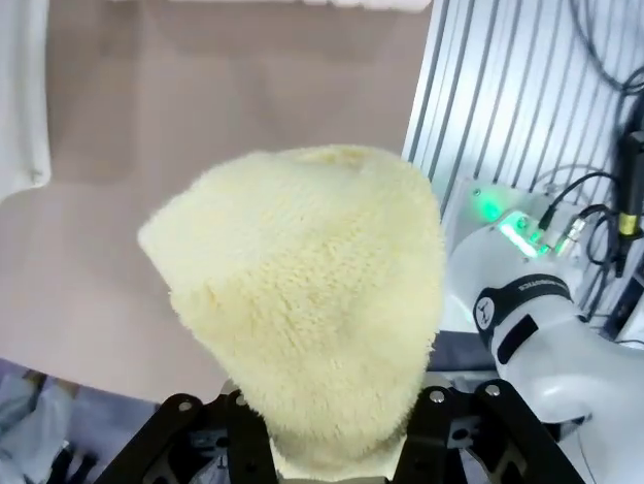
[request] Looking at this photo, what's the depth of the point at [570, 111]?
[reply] That's 15.6 in.
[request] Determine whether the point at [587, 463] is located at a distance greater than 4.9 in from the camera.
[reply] yes
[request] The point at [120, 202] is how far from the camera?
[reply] Its depth is about 11.8 in.
